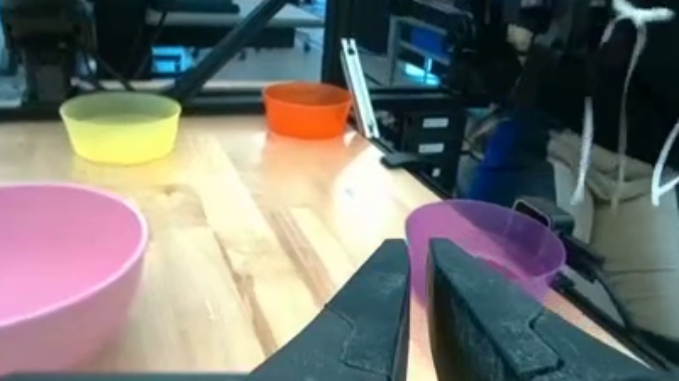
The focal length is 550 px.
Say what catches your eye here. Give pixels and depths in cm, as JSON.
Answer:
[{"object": "purple bowl", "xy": [485, 239], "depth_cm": 44.9}]

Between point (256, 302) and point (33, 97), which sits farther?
point (33, 97)

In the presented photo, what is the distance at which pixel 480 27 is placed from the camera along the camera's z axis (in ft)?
2.768

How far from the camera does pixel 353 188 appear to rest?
1.851 ft

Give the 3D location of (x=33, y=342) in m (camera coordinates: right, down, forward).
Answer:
(-0.136, 0.068, 0.252)

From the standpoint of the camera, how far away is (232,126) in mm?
708

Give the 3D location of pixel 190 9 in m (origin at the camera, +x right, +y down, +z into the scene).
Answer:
(-0.285, -0.348, 1.060)

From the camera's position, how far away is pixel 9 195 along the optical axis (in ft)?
1.144

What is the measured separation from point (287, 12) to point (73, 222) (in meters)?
0.533

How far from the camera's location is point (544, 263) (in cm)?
40.3

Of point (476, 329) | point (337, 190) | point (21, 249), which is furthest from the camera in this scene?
point (337, 190)

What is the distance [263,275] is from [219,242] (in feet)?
0.187

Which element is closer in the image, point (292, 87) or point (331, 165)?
point (331, 165)

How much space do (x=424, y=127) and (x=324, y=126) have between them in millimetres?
241

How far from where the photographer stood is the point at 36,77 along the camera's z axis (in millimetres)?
653

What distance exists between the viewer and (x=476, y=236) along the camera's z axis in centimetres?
45.0

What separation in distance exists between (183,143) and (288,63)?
34.3 centimetres

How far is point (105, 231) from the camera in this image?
34.9 cm
